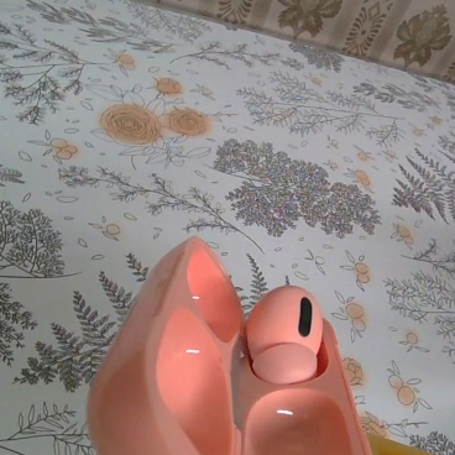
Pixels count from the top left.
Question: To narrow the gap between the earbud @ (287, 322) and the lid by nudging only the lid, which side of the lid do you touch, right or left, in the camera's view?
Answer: left

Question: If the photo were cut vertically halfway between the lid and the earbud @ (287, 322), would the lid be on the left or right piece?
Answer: left

